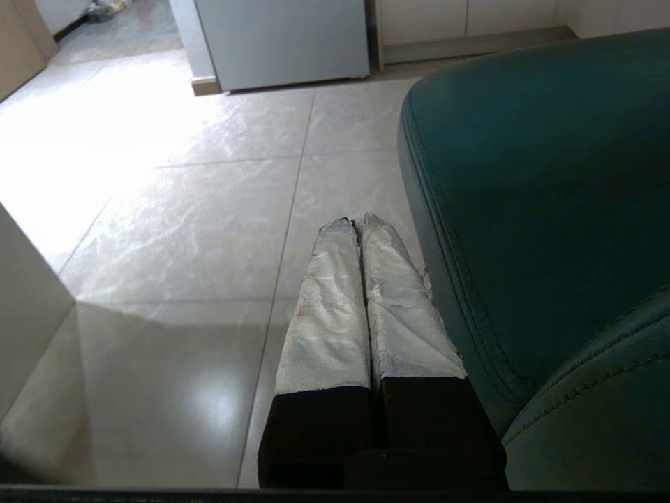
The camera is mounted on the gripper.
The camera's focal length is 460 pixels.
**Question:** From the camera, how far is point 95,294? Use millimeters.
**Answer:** Around 1104 mm

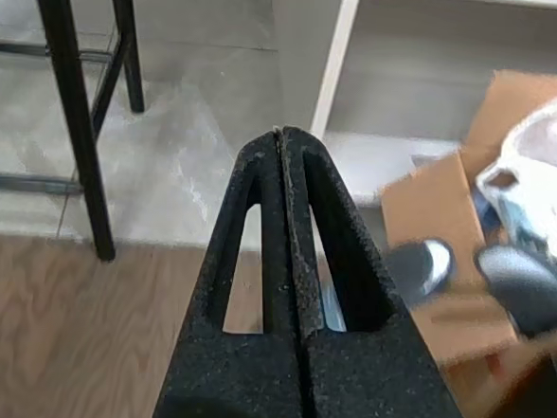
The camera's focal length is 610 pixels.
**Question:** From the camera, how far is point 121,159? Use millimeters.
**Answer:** Around 1091 mm

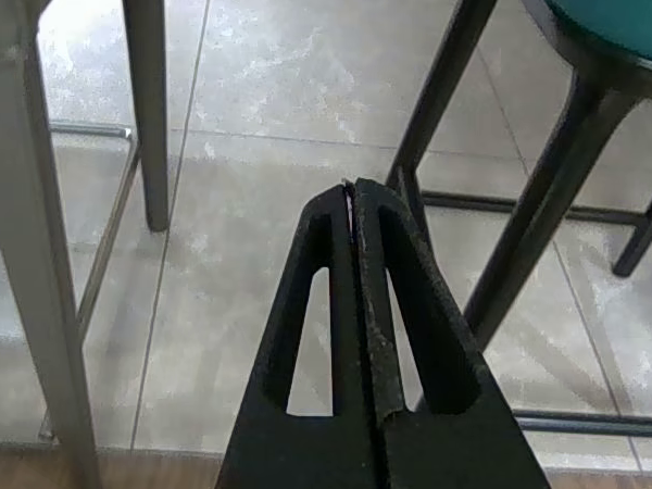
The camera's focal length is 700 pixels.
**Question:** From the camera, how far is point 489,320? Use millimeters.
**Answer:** Around 637 mm

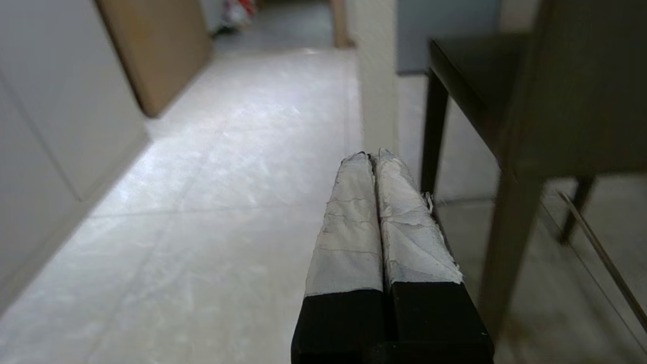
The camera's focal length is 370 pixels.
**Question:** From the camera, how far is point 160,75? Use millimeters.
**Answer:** Around 2044 mm

